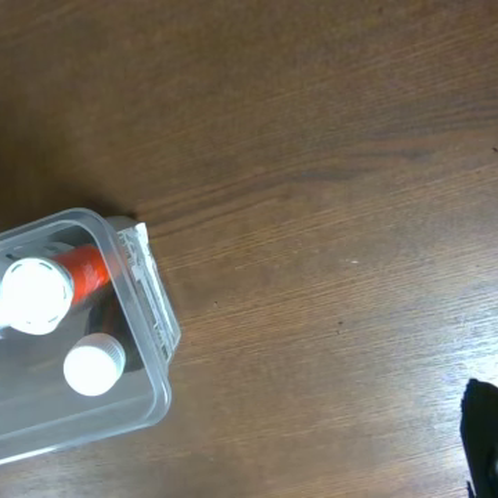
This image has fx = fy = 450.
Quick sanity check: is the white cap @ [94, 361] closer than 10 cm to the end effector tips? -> No.
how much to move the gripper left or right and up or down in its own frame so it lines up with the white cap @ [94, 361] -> Left by 6.2 cm, down by 8.6 cm.
